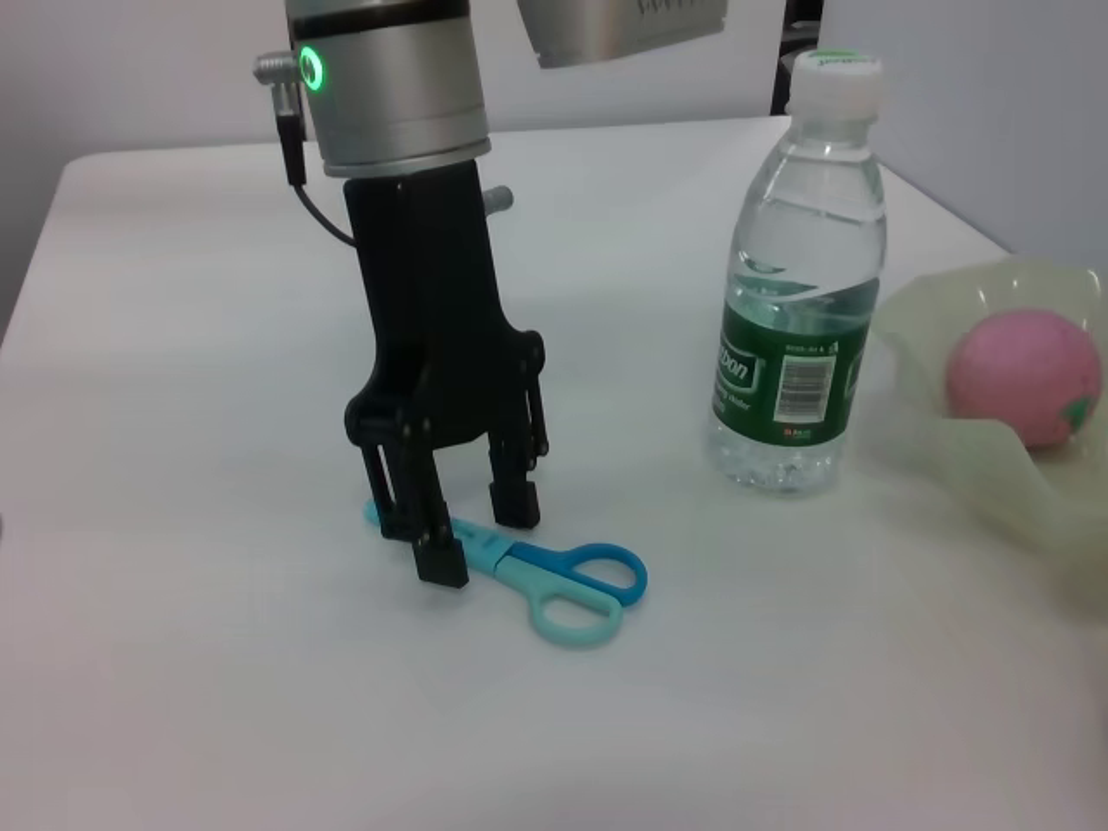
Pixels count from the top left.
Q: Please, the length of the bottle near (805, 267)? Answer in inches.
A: 7.0 inches.
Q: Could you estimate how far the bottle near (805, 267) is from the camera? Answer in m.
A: 0.392 meters.
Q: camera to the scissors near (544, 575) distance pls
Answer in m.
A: 0.397 meters.
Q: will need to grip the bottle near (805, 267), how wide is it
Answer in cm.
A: 5.7 centimeters.
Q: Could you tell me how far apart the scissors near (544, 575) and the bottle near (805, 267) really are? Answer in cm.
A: 15.2 centimeters.
